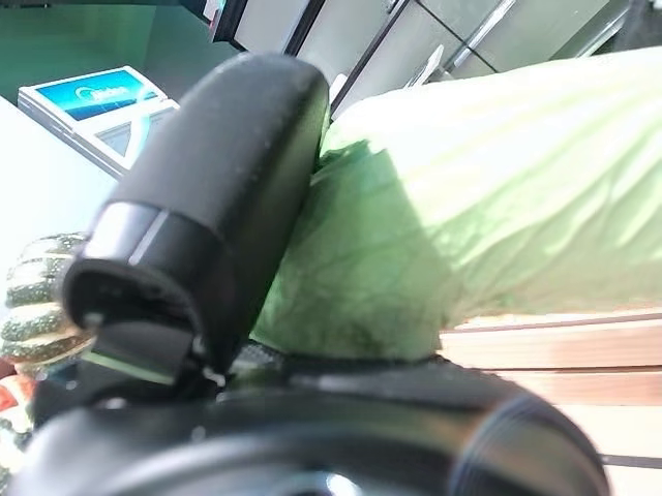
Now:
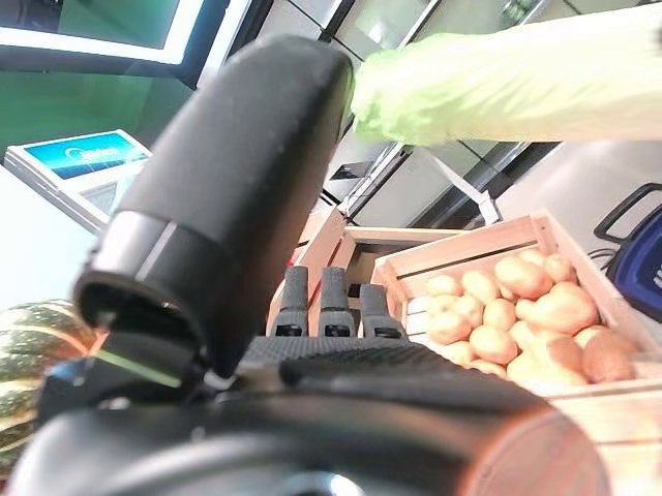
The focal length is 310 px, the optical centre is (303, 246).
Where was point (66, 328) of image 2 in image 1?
hidden
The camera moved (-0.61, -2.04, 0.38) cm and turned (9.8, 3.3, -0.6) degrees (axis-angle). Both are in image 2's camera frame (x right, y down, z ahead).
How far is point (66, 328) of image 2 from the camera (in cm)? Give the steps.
In image 1: hidden, so can't triangulate
Estimated depth: about 38.5 cm
